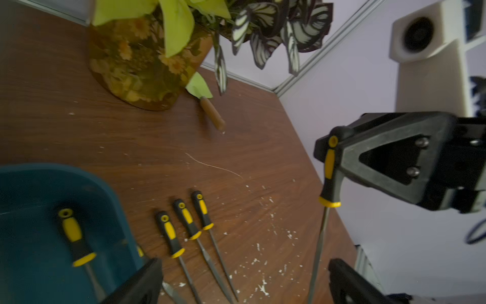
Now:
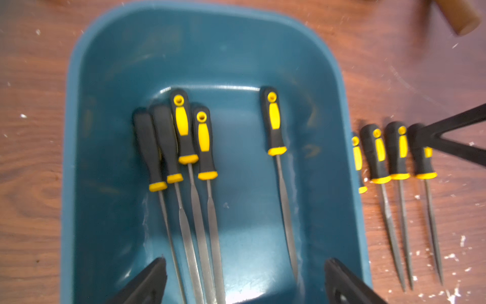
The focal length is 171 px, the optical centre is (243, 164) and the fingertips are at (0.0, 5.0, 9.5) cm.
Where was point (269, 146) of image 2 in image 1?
[73, 259]
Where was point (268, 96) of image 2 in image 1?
[60, 213]
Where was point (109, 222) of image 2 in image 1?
out of view
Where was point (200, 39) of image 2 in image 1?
out of view
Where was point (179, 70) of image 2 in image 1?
out of view
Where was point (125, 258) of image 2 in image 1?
out of view
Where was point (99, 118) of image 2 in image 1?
out of view
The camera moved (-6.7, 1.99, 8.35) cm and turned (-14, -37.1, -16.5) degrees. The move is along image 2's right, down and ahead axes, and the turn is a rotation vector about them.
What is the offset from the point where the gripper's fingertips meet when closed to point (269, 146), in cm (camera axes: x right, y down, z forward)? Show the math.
Match in image 1: (73, 259)
Lens distortion: small
Without the rotation = (73, 259) rotated by (14, 37.1, 16.5) degrees = (216, 170)
Shift in x = 216 − 269 = -53 px
Pixels from centre = 216 − 243 = -27 px
Depth = (focal length × move right − pixels from centre × move ahead) / shift = (171 × (-6.7) − (-27) × 8.35) / (-53) = (-1145.7 − (-225.45)) / (-53) = -920.25 / (-53) = 17.4 cm
Right of the camera = (x − centre x) × depth / focal length = (269 − 243) × 17.4 / 171 = 2.6 cm
Down from the camera = (y − centre y) × depth / focal length = (146 − 164) × 17.4 / 171 = -1.8 cm
Offset = (right, down, depth) − fingertips = (2.6, -1.8, 17.4) − (0.0, 5.0, 9.5) = (2.6, -6.8, 7.9) cm
Would closing now pinch that exact spot? no
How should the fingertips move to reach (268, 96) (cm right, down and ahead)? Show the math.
Match in image 1: (60, 213)
Lens distortion: small
Without the rotation = (60, 213) rotated by (14, 37.1, 16.5) degrees = (214, 137)
Shift in x = 214 − 268 = -54 px
Pixels from centre = 214 − 243 = -29 px
Depth = (focal length × move right − pixels from centre × move ahead) / shift = (171 × (-6.7) − (-29) × 8.35) / (-54) = (-1145.7 − (-242.15)) / (-54) = -903.55 / (-54) = 16.7 cm
Right of the camera ≈ 2.6 cm
Down from the camera ≈ -6.3 cm
Offset = (right, down, depth) − fingertips = (2.6, -6.3, 16.7) − (0.0, 5.0, 9.5) = (2.6, -11.3, 7.2) cm
Would closing now pinch that exact spot? no
